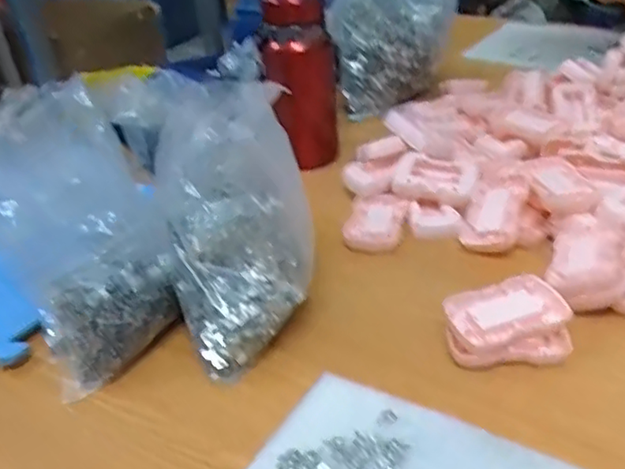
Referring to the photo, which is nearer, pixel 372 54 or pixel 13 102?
pixel 13 102

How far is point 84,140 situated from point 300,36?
298mm

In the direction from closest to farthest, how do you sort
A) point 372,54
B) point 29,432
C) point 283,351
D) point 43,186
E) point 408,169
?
point 29,432 → point 283,351 → point 43,186 → point 408,169 → point 372,54

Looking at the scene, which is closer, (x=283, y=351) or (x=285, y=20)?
(x=283, y=351)

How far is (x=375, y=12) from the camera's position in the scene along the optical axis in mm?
894

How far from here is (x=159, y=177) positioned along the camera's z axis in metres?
0.519

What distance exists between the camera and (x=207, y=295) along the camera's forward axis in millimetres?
499

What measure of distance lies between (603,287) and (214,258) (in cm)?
31.2

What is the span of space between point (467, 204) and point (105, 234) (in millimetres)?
357

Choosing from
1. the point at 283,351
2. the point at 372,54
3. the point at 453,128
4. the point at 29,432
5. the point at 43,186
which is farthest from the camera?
the point at 372,54

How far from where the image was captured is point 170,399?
47.8 centimetres

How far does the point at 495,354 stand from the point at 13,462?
1.194 ft

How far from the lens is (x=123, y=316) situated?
502mm

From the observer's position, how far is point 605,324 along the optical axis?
1.645 feet

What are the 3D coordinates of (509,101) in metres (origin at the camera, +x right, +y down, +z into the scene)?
(0.249, -0.168, 0.801)

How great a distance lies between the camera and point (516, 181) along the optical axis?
635mm

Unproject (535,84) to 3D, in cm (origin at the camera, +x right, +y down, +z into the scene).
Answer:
(27.9, -18.7, 79.1)

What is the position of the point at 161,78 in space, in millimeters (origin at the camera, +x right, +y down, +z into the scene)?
(-217, -224, 909)

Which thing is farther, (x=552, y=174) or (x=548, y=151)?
(x=548, y=151)

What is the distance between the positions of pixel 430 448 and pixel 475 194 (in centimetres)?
30.1

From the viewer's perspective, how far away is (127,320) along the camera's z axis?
1.654 feet

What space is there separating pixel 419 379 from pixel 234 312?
191mm

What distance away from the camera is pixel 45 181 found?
604 millimetres
